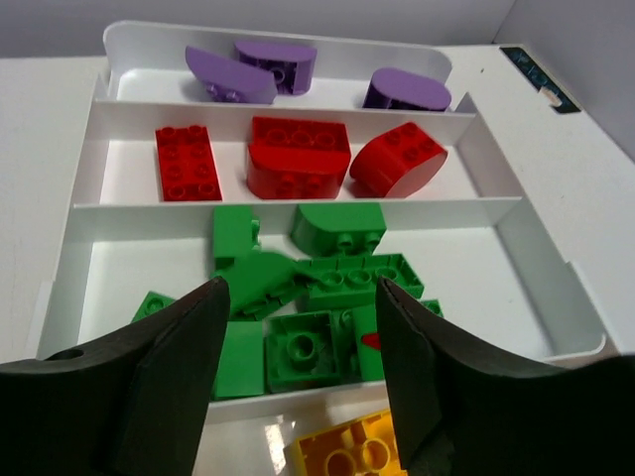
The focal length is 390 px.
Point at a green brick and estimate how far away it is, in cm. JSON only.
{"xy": [241, 364], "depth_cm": 16.2}
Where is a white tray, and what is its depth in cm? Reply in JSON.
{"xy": [146, 52], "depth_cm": 28.8}
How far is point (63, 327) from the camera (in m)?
0.17
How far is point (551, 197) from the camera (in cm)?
30.8
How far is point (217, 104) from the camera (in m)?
0.25
